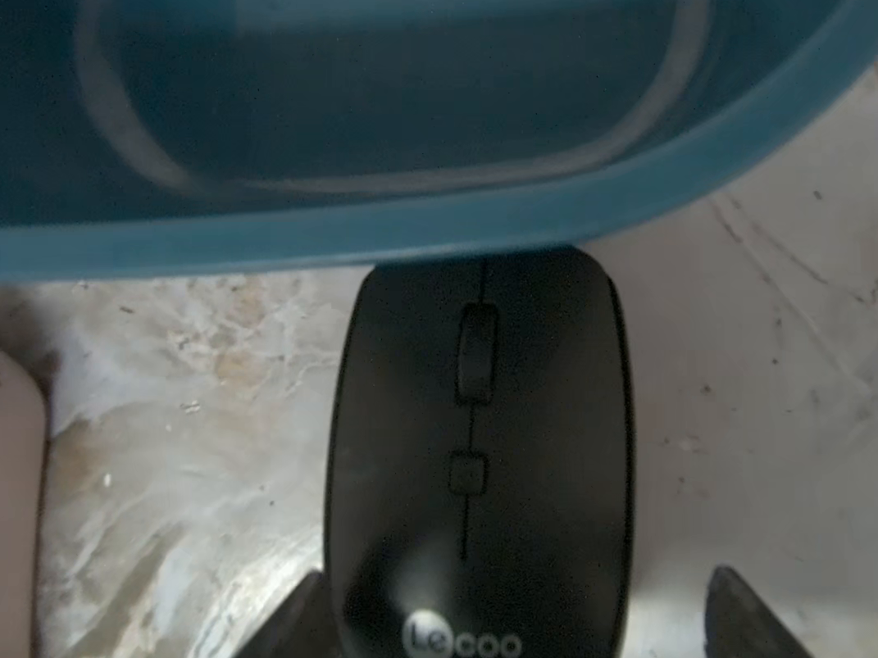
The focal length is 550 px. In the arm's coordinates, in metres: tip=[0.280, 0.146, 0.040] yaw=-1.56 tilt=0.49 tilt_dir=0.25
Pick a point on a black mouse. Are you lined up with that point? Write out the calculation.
Black mouse: at (478, 480)
Where the gripper would land: (523, 603)
Gap right in the picture ≈ -0.008 m
Gap up in the picture ≈ 0.020 m
Picture right, in the arm's axes = (cos(yaw), sin(yaw)) = (cos(-1.56), sin(-1.56)) = (0.011, -1.000)
Picture up, in the arm's axes = (-sin(yaw), cos(yaw)) = (1.000, 0.011)
Move = gap right × picture right + gap up × picture up = -0.008 × (0.011, -1.000) + 0.020 × (1.000, 0.011) = (0.020, 0.008) m
New position = tip + move = (0.280, 0.146) + (0.020, 0.008) = (0.300, 0.154) m
Length of the move = √(0.020² + 0.008²) = 0.022 m
Lined up (within 0.02 m)? 0.022 ≥ 0.02, so no
